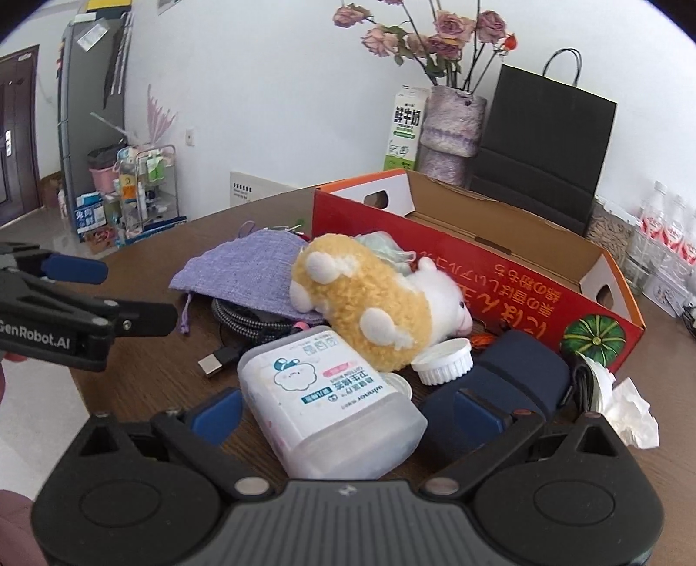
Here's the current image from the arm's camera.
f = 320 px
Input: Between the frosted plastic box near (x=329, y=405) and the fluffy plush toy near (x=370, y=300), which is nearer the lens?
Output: frosted plastic box
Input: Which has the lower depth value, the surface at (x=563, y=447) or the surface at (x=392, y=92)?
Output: surface at (x=563, y=447)
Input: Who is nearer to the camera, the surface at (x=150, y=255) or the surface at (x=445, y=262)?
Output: surface at (x=445, y=262)
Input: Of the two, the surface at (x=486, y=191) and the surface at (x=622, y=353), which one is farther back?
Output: surface at (x=486, y=191)
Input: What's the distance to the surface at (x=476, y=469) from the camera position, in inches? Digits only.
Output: 2.4
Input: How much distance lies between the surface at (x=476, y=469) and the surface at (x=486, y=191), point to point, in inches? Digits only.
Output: 26.0
